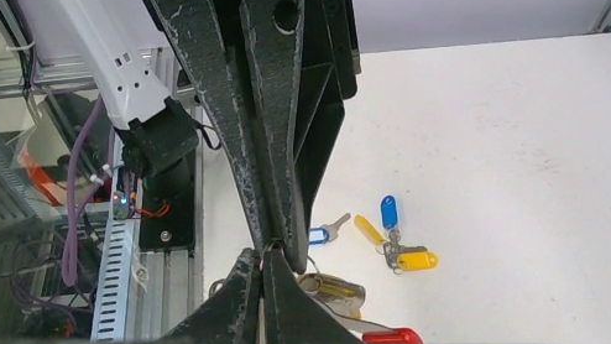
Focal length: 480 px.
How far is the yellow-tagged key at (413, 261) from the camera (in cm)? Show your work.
Physical size ≈ 4.7 cm
Edge pixels: (397, 261), (437, 261)
Size in pixels = 437 − 397 = 40 px
Distance = focal length × physical size ÷ size in pixels = 480 × 4.7 ÷ 40 = 56.4 cm
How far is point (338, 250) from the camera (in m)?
0.588
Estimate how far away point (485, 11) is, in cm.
82.2
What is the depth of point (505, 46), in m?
0.797
